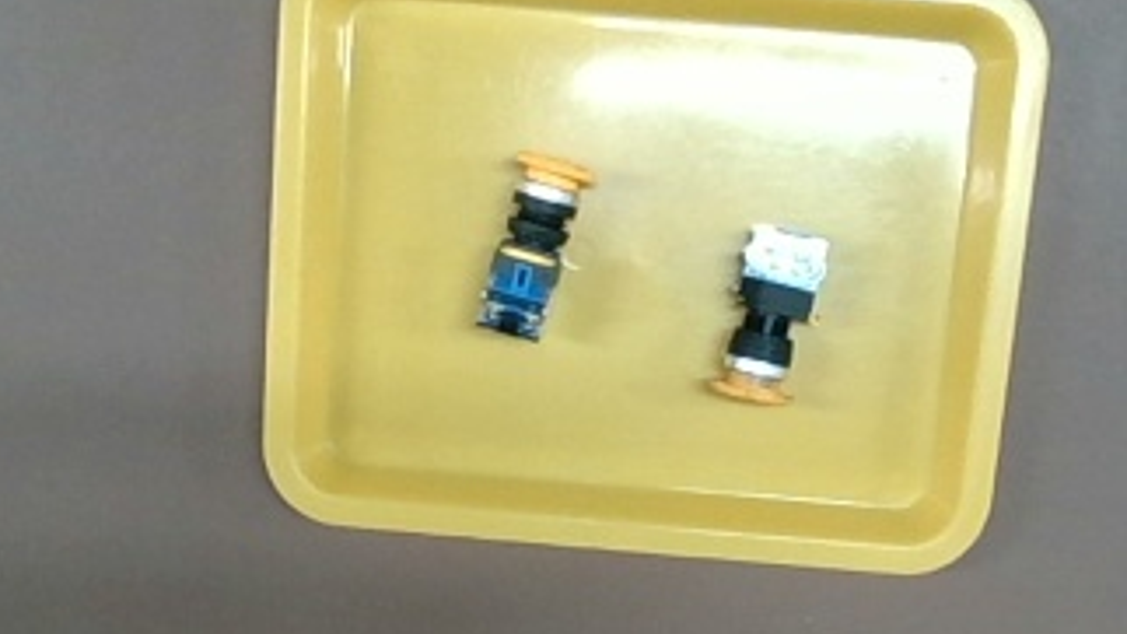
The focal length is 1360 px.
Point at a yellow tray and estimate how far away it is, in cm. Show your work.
Pixel: (841, 103)
Edges: (275, 220), (1018, 281)
Size in pixels = sqrt((1018 - 275)**2 + (281 - 220)**2) = 745 px
Physical size ~ 33.0 cm
Distance from the camera = focal length * physical size / size in pixels = 1360 * 33.0 / 745 = 60.2 cm
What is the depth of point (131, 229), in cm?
63.7
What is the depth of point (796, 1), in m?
0.59
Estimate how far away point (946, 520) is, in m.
0.62
